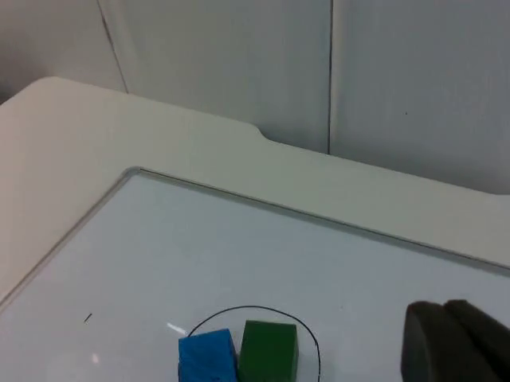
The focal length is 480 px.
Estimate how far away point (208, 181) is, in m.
0.697
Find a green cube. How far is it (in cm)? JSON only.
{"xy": [268, 357], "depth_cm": 43.7}
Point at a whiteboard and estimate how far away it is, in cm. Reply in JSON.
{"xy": [170, 252], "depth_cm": 60.7}
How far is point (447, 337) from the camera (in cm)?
9.7
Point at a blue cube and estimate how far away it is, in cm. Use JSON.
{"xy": [208, 353], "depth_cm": 44.6}
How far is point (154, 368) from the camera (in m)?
0.499
